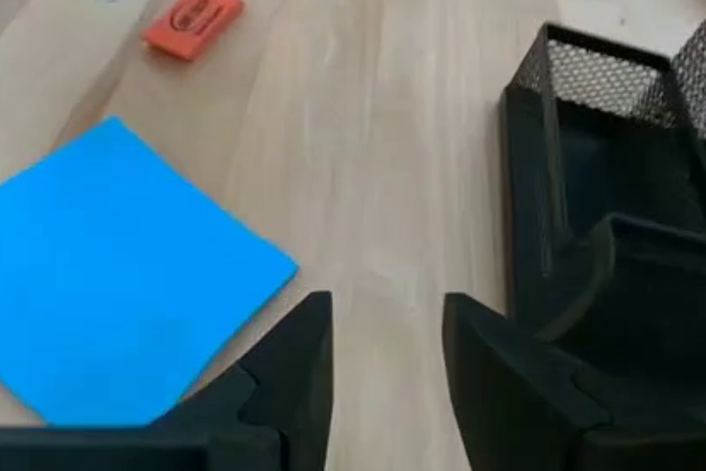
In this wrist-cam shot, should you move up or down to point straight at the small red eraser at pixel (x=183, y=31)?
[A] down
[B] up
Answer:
[B]
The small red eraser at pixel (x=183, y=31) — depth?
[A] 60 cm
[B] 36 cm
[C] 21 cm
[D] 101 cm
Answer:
[C]
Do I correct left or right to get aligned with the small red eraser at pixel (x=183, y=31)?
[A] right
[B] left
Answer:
[B]
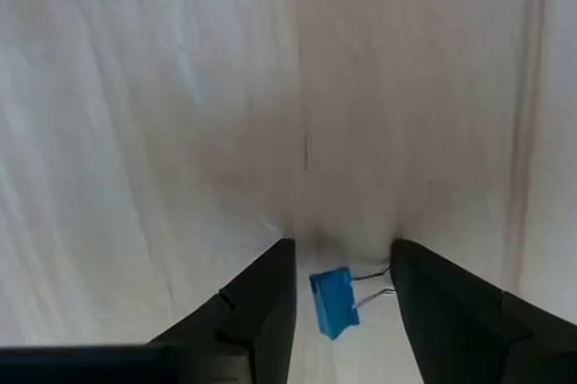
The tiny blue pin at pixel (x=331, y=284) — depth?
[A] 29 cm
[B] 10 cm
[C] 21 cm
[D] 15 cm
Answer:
[B]
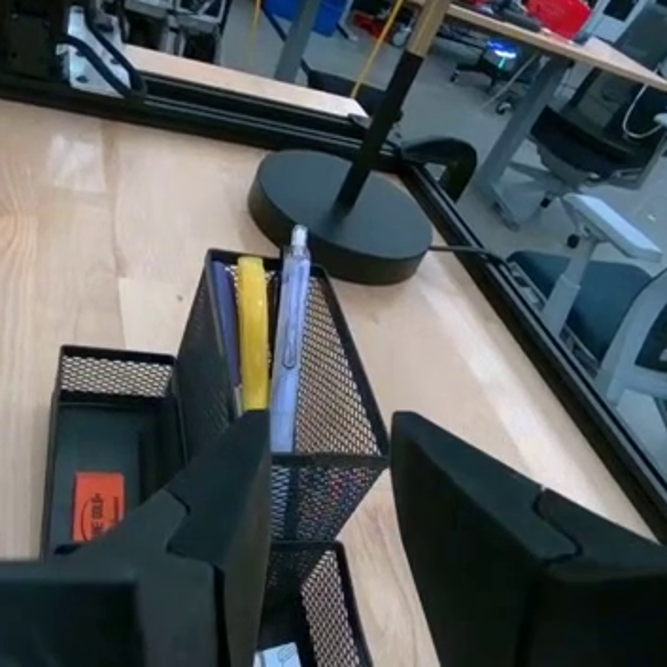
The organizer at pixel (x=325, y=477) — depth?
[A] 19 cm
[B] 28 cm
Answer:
[A]
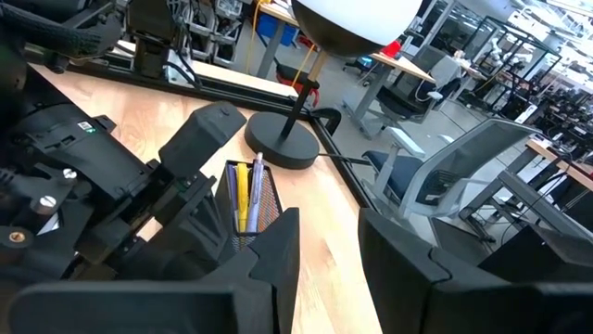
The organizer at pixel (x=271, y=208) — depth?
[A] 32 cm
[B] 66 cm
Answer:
[A]
